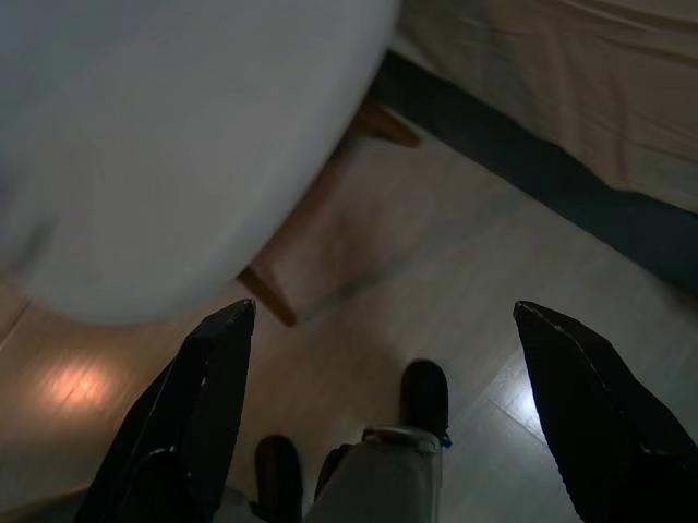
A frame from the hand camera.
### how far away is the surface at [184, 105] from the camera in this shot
~14.0 in

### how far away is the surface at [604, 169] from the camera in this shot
~16.9 in

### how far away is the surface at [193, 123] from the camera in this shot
~13.9 in

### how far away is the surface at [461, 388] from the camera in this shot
~27.0 in

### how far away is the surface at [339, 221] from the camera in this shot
~30.9 in

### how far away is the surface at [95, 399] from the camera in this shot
~32.0 in

